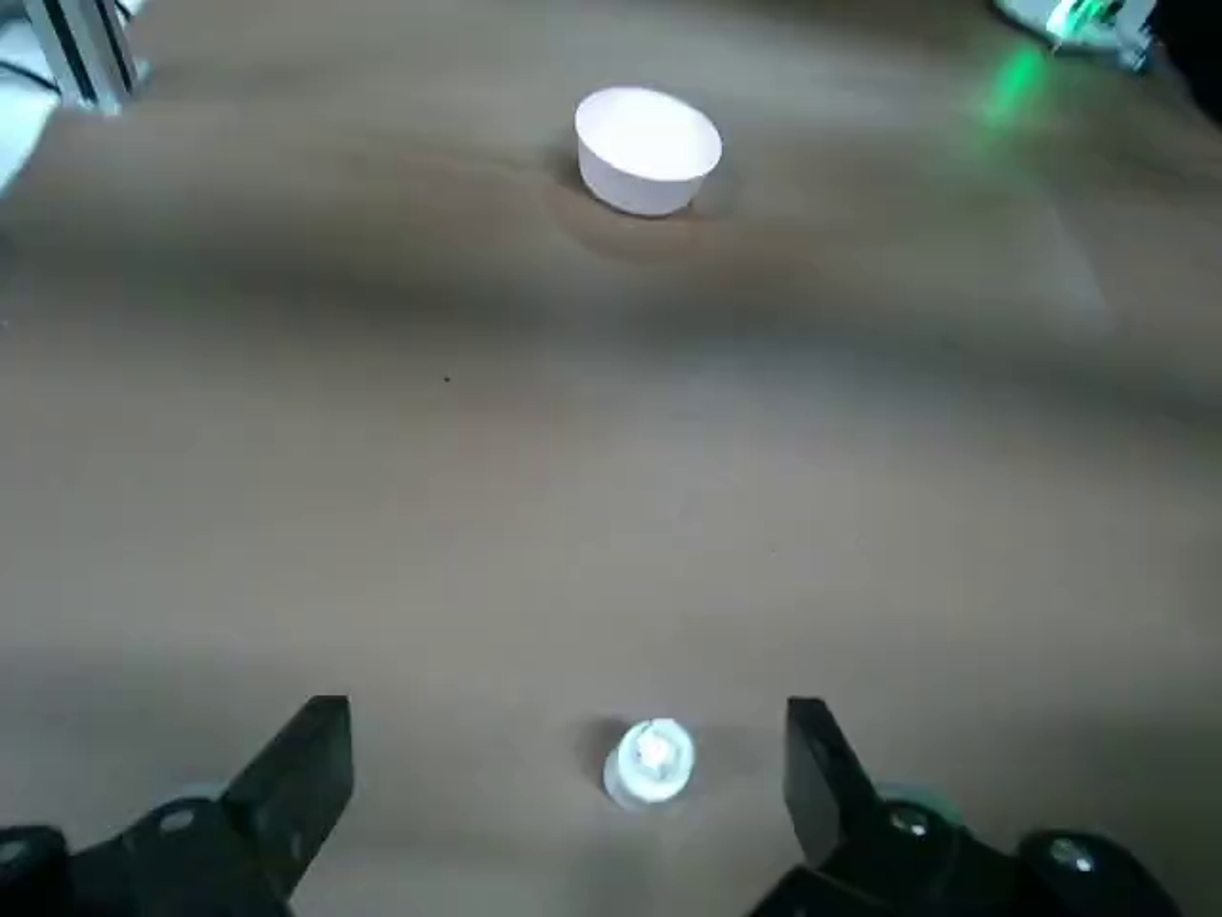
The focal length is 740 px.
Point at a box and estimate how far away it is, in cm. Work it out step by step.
Position in the image: (650, 763)
Edges: (649, 719), (649, 807)
Size in pixels = 807 - 719 = 88 px
Physical size ≈ 3.9 cm
Depth = focal length × physical size / size in pixels = 740 × 3.9 / 88 = 32.8 cm
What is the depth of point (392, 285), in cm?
50.7
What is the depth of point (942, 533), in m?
0.49
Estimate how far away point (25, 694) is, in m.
0.33
